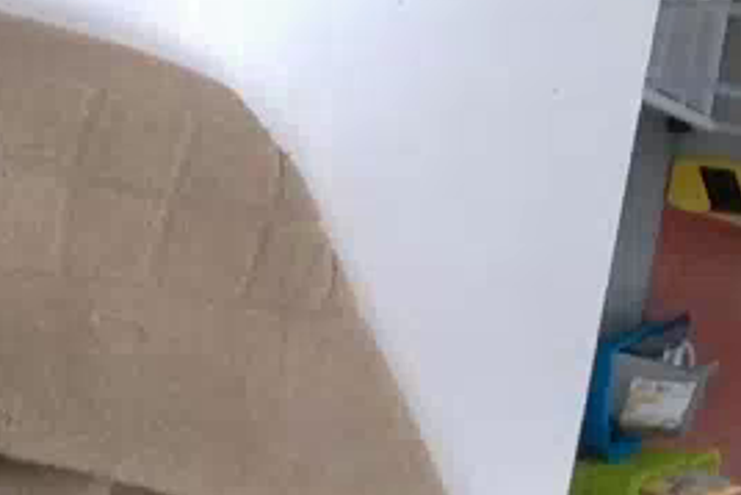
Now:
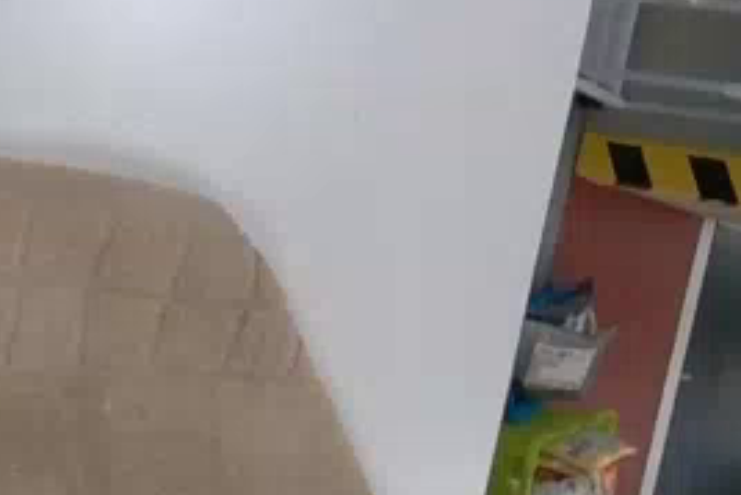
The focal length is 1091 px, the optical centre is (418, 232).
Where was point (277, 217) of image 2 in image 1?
[309, 125]
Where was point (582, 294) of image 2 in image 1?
[678, 327]
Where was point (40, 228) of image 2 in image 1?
[8, 95]
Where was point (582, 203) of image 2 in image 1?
[674, 234]
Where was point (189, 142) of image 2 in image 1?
[197, 21]
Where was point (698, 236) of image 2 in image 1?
out of view
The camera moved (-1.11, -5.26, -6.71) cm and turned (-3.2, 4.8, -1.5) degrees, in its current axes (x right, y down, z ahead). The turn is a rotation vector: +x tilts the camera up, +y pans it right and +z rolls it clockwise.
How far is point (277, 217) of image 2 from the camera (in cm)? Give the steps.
Match in image 1: (309, 125)
Lens distortion: small
Without the rotation = (309, 125) rotated by (3.2, -4.8, 1.5) degrees = (218, 57)
Parallax in y = 57 - 217 = -160 px
Pixels from centre = 57 - 232 = -175 px
Depth = (focal length × move down - pixels from centre × move ahead) / parallax = (1091 × (-5.26) - (-175) × (-6.71)) / (-160) = (-5738.66 - 1174.25) / (-160) = -6912.91 / (-160) = 43.2 cm
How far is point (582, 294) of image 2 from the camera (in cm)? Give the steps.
Match in image 1: (678, 327)
Lens distortion: small
Without the rotation = (678, 327) rotated by (3.2, -4.8, 1.5) degrees = (581, 270)
Parallax in y = 270 - 294 = -24 px
Pixels from centre = 270 - 232 = 38 px
Depth = (focal length × move down - pixels from centre × move ahead) / parallax = (1091 × (-5.26) - 38 × (-6.71)) / (-24) = (-5738.66 - (-254.98)) / (-24) = -5483.68 / (-24) = 228.5 cm
